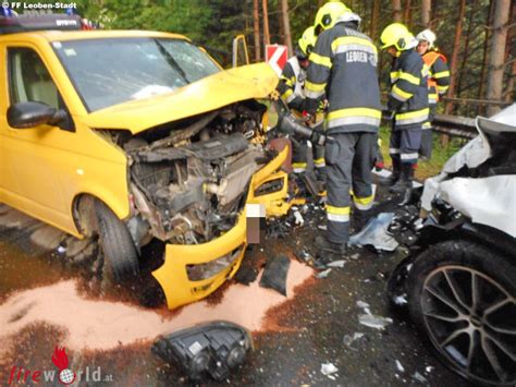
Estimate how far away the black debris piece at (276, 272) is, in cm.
310.0
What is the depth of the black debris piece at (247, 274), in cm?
308.8
